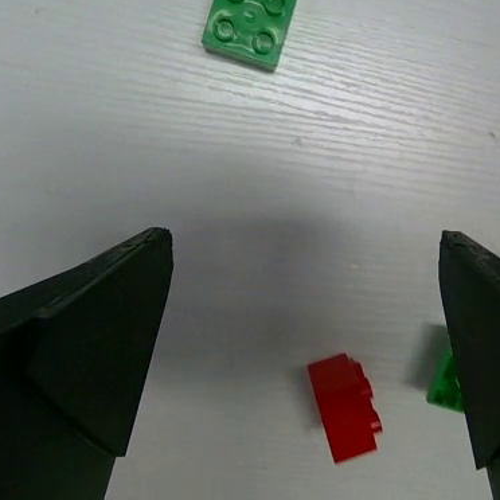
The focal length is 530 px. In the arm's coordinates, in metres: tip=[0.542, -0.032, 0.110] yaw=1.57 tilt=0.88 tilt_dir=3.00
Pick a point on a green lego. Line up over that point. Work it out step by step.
Green lego: pixel (253, 8)
Where the gripper would land: (278, 215)
Gap right in the picture ≈ -0.012 m
Gap up in the picture ≈ 0.085 m
Picture right, in the arm's axes = (cos(yaw), sin(yaw)) = (cos(1.57), sin(1.57)) = (0.001, 1.000)
Picture up, in the arm's axes = (-sin(yaw), cos(yaw)) = (-1.000, 0.001)
Move = gap right × picture right + gap up × picture up = -0.012 × (0.001, 1.000) + 0.085 × (-1.000, 0.001) = (-0.085, -0.012) m
Goal = tip + move = (0.542, -0.032) + (-0.085, -0.012) = (0.457, -0.044) m
Distance to move = √((-0.085)² + (-0.012)²) = 0.086 m
Lined up before moving (within 0.02 m)? 0.086 ≥ 0.02, so no
